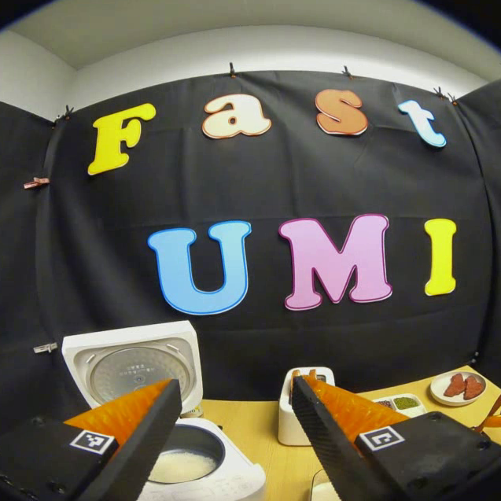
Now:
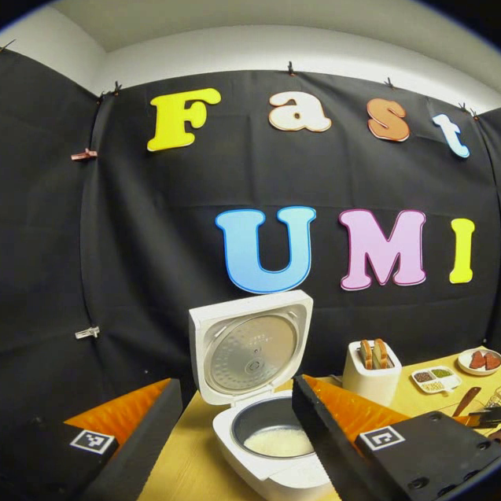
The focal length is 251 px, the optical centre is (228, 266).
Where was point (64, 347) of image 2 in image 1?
[25, 359]
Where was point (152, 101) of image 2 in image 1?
[95, 123]
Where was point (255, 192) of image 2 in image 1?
[186, 209]
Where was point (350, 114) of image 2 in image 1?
[296, 111]
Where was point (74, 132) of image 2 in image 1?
[27, 161]
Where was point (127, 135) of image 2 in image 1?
[73, 160]
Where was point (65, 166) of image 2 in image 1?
[17, 195]
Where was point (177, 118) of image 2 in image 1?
[114, 139]
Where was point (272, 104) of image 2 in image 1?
[207, 112]
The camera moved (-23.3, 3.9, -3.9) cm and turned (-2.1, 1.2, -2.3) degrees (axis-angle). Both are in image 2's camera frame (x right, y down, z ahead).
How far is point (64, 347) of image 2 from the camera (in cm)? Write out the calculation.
Same point in image 1: (25, 359)
Lens distortion: too large to triangulate
Depth by eye ≈ 67.5 cm
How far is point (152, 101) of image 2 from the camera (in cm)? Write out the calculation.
Same point in image 1: (95, 123)
Lens distortion: too large to triangulate
Depth by eye ≈ 80.4 cm
